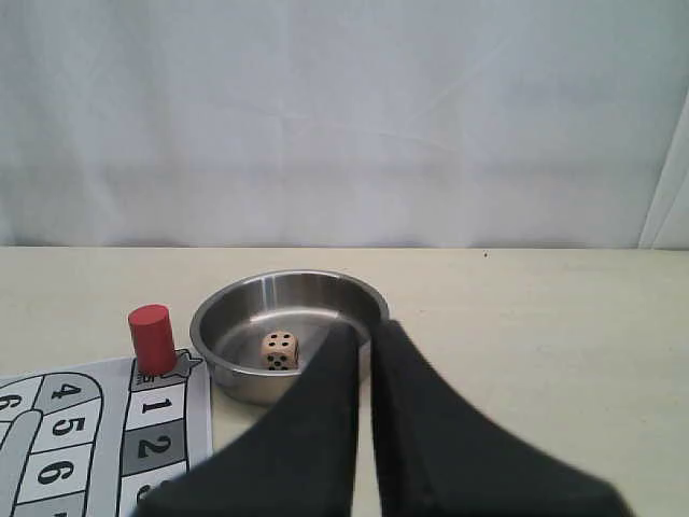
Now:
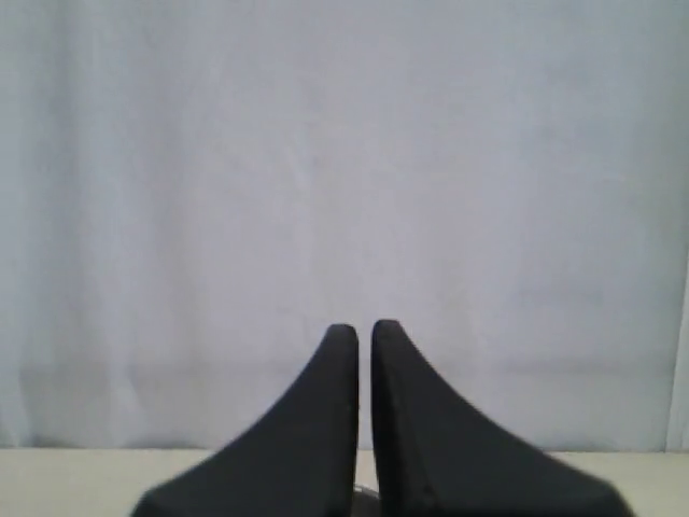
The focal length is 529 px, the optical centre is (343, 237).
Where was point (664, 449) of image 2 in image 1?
[637, 245]
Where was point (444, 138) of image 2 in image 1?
out of view
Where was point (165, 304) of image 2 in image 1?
[131, 100]
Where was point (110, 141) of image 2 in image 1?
out of view
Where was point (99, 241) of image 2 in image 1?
[47, 26]
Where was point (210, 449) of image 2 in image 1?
[195, 248]
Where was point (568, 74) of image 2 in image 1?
out of view
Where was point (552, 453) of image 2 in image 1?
[527, 251]
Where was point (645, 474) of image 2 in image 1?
[614, 268]
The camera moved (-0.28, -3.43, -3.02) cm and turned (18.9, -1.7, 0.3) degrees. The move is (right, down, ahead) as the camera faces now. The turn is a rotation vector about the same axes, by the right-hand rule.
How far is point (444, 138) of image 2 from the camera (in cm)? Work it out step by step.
In image 1: out of view, so can't triangulate
Depth by eye: about 67.3 cm
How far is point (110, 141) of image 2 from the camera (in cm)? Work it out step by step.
In image 1: out of view, so can't triangulate
Depth by eye: about 72.1 cm
